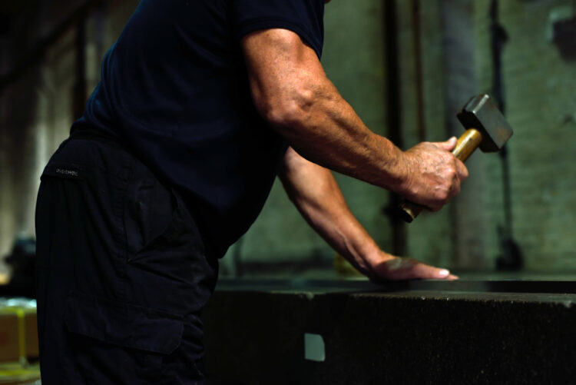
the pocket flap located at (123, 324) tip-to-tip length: 20 cm
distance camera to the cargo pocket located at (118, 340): 140 cm
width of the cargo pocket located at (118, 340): 18 cm
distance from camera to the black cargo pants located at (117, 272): 144 cm
